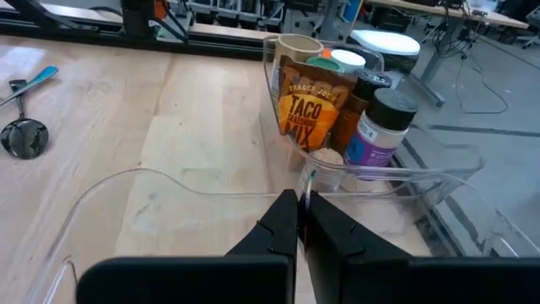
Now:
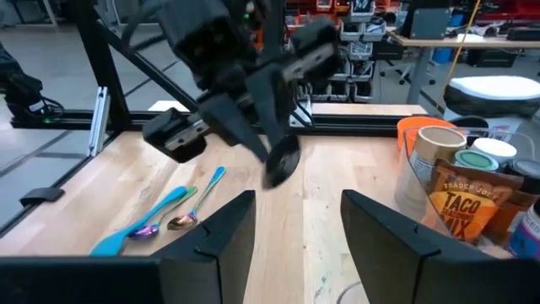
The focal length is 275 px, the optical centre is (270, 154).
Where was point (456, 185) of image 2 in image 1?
[299, 87]
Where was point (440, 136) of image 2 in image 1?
[298, 42]
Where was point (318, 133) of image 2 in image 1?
[192, 51]
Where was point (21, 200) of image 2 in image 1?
out of view
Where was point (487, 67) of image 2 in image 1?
[386, 30]
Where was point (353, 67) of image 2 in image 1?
[264, 8]
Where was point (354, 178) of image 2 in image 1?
[221, 97]
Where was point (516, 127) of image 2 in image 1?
[398, 81]
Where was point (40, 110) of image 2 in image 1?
out of view
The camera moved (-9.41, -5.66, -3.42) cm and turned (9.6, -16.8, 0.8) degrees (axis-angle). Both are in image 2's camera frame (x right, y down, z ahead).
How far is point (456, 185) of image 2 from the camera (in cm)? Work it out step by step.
Match in image 1: (299, 87)
Lens distortion: small
Corrected for the turn = (299, 87) rotated by (-9.6, 16.8, -0.8) degrees = (383, 130)
Parallax in x = 383 - 456 = -73 px
Pixels from centre = 383 - 270 = 113 px
Depth = (focal length · move right - pixels from centre · move ahead) / parallax = (275 · (-9.41) - 113 · (-3.42)) / (-73) = (-2587.75 - (-386.46)) / (-73) = -2201.29 / (-73) = 30.2 cm
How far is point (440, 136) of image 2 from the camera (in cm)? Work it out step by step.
Match in image 1: (298, 42)
Lens distortion: small
Corrected for the turn = (298, 42) rotated by (-9.6, 16.8, -0.8) degrees = (379, 86)
Parallax in x = 379 - 440 = -61 px
Pixels from centre = 379 - 270 = 109 px
Depth = (focal length · move right - pixels from centre · move ahead) / parallax = (275 · (-9.41) - 109 · (-3.42)) / (-61) = (-2587.75 - (-372.78)) / (-61) = -2214.97 / (-61) = 36.3 cm
